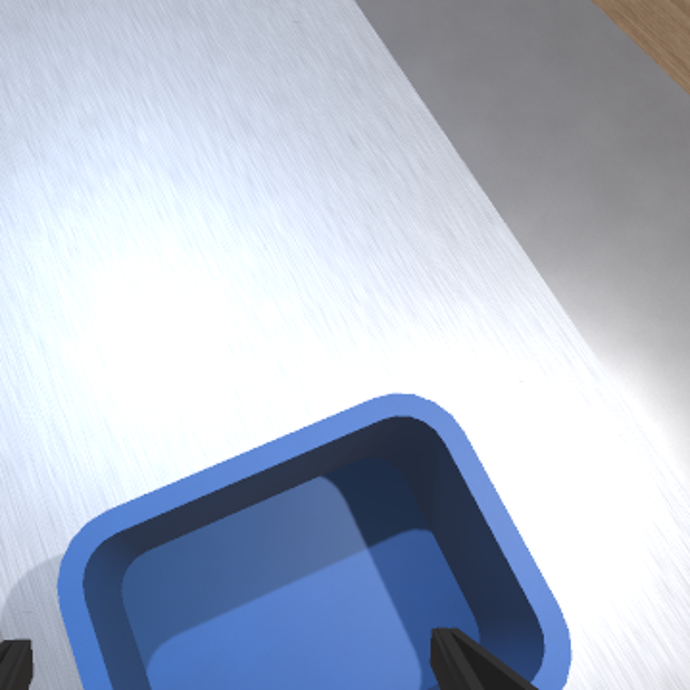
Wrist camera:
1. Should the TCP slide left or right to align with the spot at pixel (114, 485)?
Left
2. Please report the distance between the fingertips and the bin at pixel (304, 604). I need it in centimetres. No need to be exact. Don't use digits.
Fourteen centimetres
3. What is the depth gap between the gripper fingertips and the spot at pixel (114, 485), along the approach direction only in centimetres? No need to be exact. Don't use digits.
Fourteen centimetres
